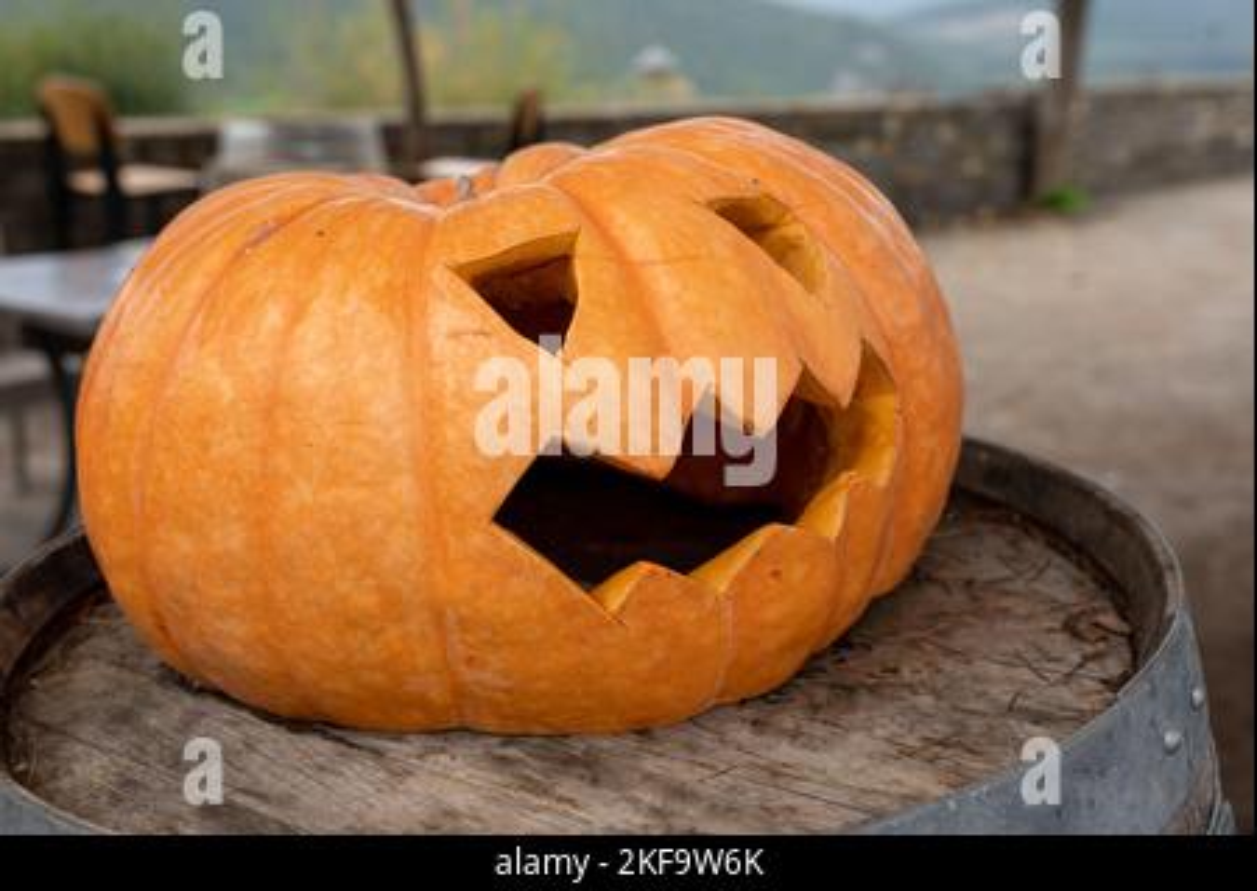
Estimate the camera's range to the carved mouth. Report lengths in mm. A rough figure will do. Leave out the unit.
1119

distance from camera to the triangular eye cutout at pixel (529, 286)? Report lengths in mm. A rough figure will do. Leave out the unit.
1031

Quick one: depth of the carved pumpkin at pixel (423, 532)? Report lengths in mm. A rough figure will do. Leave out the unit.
893

